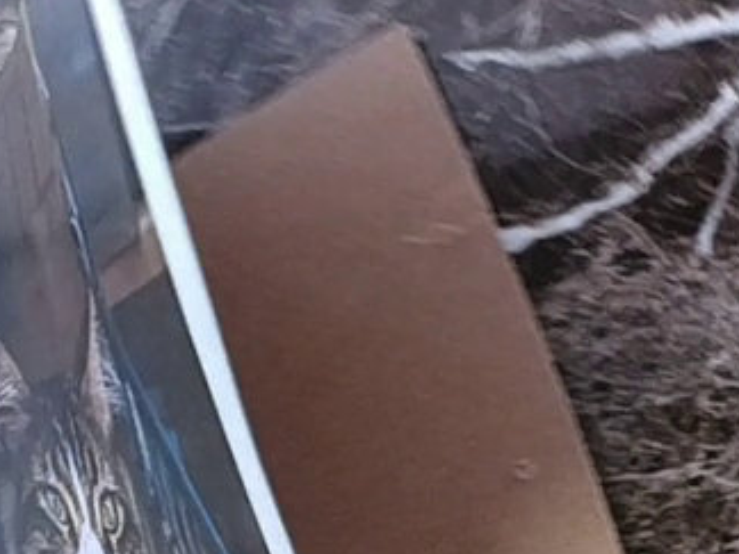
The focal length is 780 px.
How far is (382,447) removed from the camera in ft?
0.577

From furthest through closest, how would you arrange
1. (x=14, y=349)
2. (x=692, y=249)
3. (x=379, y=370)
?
(x=14, y=349)
(x=379, y=370)
(x=692, y=249)

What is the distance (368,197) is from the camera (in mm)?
187

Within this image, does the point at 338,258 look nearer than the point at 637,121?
No

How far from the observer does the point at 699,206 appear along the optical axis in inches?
6.21

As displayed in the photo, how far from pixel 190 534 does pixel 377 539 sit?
0.049 metres

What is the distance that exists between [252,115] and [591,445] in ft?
0.398

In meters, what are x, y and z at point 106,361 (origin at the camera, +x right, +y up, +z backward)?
(-0.073, -0.023, -0.208)

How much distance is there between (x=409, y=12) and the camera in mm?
193

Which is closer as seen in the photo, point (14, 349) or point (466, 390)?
point (466, 390)

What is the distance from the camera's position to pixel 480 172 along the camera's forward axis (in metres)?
0.179

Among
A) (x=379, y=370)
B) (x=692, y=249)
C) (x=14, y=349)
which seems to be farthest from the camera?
(x=14, y=349)

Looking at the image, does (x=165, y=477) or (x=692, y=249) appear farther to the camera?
(x=165, y=477)

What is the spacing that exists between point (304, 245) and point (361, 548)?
7.4 centimetres

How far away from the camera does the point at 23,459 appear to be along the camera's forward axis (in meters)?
0.223

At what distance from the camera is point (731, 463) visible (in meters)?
0.148

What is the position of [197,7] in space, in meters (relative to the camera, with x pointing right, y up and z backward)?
(-0.051, 0.082, -0.223)

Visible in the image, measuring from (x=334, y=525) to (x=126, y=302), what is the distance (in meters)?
0.082

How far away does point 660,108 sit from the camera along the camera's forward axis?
0.164 meters

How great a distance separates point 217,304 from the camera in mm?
200

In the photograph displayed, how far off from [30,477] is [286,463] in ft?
0.304

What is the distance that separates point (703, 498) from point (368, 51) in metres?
0.133

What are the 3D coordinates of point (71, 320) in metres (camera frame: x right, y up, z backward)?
(-0.087, -0.013, -0.217)
